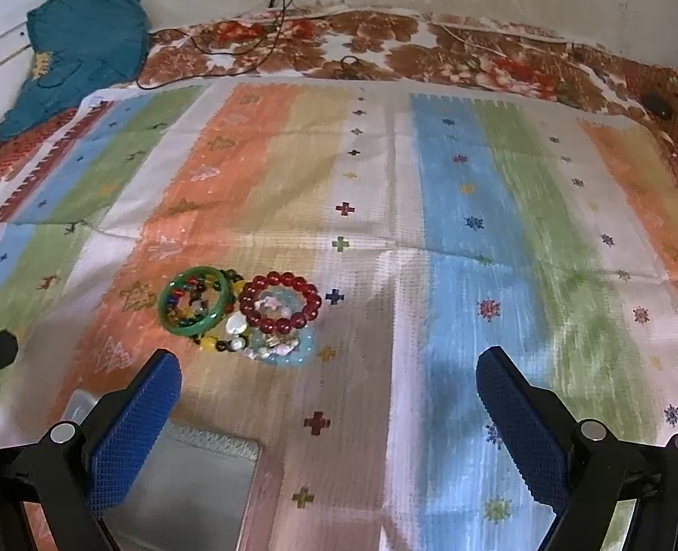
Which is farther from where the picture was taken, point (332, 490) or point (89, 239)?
point (89, 239)

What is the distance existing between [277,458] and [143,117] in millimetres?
607

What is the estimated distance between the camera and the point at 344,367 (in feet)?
0.930

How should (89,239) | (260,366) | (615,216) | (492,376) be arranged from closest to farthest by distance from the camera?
(492,376), (260,366), (89,239), (615,216)

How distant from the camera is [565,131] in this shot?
534mm

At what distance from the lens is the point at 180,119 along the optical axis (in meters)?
0.540

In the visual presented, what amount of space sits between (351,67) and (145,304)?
596 mm

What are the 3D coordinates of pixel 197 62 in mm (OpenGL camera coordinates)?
(-325, 481, -710)

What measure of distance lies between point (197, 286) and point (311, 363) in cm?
13.6

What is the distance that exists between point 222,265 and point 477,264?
24.8 centimetres

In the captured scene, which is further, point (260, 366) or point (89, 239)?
point (89, 239)

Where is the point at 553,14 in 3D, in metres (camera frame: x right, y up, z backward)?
(0.552, 0.651, -0.661)

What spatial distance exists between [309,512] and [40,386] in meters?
0.261

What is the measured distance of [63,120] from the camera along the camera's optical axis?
61.2 centimetres

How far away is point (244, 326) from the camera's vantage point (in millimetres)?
297

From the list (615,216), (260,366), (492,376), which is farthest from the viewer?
(615,216)

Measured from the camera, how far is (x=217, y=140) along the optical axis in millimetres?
495

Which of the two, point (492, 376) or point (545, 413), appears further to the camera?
point (492, 376)

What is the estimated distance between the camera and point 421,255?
0.342 meters

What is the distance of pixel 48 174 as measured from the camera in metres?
0.481

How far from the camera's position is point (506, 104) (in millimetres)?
584

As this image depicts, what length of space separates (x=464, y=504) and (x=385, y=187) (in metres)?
0.332

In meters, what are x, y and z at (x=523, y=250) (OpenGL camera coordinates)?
(0.193, 0.024, -0.356)
